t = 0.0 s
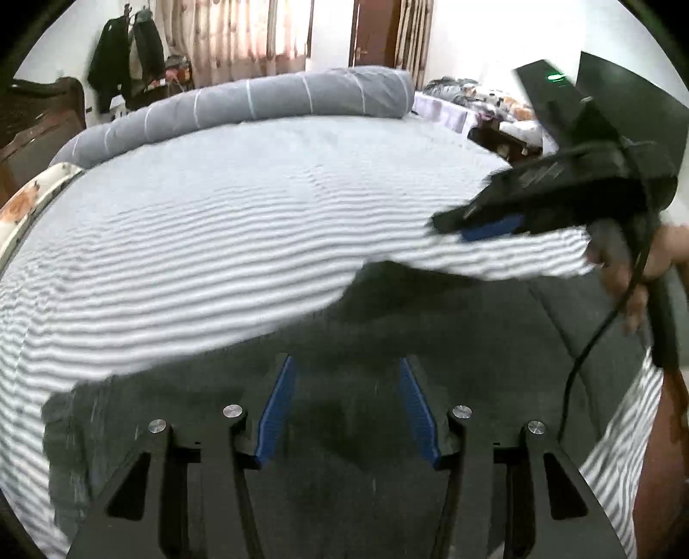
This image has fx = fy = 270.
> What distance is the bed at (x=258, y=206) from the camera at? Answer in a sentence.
I'd say 32.6 centimetres.
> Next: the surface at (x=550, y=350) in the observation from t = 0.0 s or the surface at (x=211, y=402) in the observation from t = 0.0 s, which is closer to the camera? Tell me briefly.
the surface at (x=211, y=402) in the observation from t = 0.0 s
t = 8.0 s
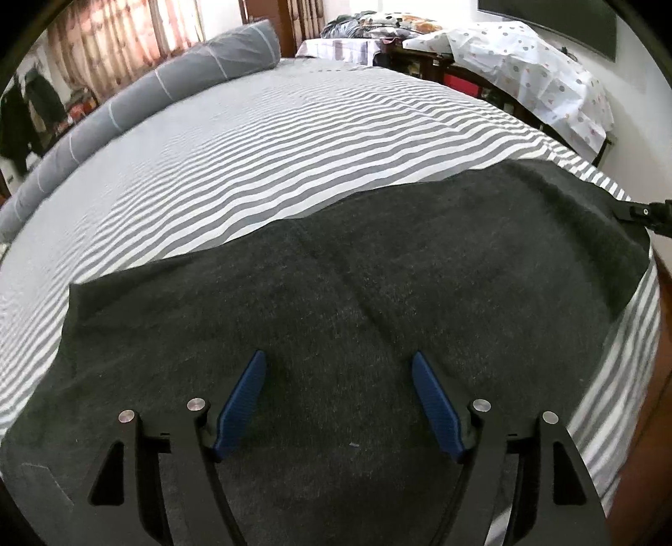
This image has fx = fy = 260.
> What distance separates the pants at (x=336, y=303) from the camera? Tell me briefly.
12.6 centimetres from the camera.
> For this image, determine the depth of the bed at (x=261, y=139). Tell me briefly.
About 24.8 centimetres.
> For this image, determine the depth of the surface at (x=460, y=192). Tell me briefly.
Approximately 17.3 centimetres.
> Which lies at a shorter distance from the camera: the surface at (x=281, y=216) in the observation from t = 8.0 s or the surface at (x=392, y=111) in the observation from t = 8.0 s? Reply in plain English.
The surface at (x=281, y=216) in the observation from t = 8.0 s, by the look of it.
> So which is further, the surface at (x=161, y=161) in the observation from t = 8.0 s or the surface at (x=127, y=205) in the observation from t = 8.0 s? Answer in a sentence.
That would be the surface at (x=161, y=161) in the observation from t = 8.0 s.
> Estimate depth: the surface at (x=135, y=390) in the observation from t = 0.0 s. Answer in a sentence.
It's 14.3 centimetres away.
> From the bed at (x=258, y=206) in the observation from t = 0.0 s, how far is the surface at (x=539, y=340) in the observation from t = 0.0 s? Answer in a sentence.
It's about 37.0 centimetres.
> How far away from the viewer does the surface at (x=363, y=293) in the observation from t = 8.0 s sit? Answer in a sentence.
It's 12.8 centimetres away.
